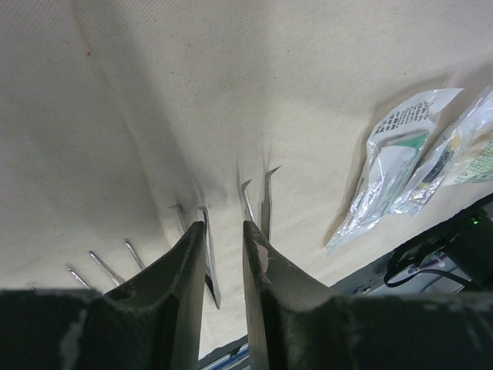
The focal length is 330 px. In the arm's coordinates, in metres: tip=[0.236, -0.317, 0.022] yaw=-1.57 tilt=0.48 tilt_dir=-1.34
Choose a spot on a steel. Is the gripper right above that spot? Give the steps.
Steel: at (127, 243)
Spot straight below the gripper: (214, 214)
Error right in the image: about -0.040 m
Error up in the image: about 0.002 m
Image right, in the arm's axes = (cos(yaw), sin(yaw)) = (cos(-1.57), sin(-1.57)) = (0.001, -1.000)
Image up, in the arm's axes = (-sin(yaw), cos(yaw)) = (1.000, 0.001)
Move = error right * image right + error up * image up = -0.040 * (0.001, -1.000) + 0.002 * (1.000, 0.001) = (0.002, 0.040) m
Target = tip + move = (0.236, -0.317) + (0.002, 0.040) = (0.238, -0.277) m
Length of the move = sqrt(0.002^2 + 0.040^2) = 0.040 m
Lined up (within 0.02 m)? 0.040 >= 0.02, so no
